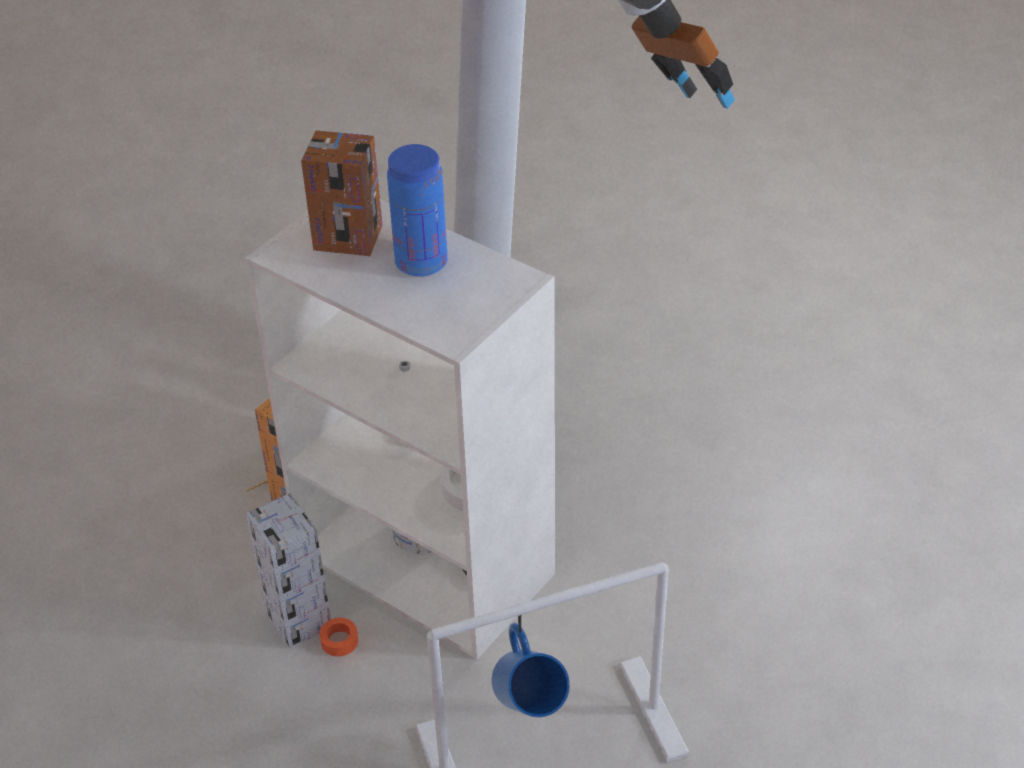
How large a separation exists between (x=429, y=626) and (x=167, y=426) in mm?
584

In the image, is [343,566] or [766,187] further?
[766,187]

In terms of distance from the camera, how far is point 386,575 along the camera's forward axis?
225.0cm

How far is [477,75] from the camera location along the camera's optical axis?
6.659 ft

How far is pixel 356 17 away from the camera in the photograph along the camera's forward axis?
335.4 cm

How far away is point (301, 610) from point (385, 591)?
141mm

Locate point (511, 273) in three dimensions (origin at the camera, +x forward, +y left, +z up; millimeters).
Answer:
(1887, 1, 130)

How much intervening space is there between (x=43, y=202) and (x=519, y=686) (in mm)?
1475

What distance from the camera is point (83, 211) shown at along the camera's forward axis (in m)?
2.888

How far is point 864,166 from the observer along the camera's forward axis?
9.640ft

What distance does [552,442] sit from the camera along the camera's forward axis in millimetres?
2067

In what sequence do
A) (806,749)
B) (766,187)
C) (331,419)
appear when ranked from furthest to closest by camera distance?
(766,187) → (331,419) → (806,749)

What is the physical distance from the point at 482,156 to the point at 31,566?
0.876 metres

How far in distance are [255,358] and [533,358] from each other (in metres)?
0.804

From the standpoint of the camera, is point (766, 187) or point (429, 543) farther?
point (766, 187)

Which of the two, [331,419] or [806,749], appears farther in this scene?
[331,419]

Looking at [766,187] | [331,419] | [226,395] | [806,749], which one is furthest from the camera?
[766,187]

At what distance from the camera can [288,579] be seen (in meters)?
2.082

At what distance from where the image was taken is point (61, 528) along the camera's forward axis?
233.7 cm

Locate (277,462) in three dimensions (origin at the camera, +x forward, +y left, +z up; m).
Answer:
(2.241, 0.329, -0.110)

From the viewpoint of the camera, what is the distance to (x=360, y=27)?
3.325 meters

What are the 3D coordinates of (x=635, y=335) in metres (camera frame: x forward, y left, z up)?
(2.616, -0.202, 0.079)

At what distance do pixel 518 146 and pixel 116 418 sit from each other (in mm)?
951
